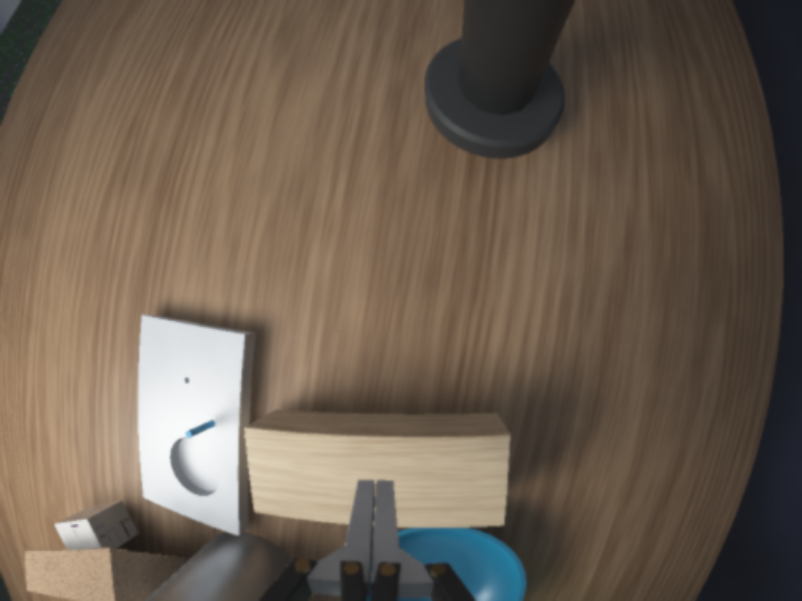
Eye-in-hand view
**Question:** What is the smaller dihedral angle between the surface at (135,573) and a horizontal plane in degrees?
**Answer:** 90°

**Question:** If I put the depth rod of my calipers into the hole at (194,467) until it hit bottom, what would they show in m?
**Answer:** 0.010 m

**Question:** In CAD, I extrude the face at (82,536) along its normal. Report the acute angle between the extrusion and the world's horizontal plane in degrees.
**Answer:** 90°

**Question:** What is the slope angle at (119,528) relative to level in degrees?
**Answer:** 90°

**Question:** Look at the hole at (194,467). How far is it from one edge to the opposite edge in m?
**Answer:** 0.044 m

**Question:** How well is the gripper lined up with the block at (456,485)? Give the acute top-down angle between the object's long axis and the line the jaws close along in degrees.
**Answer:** 1°

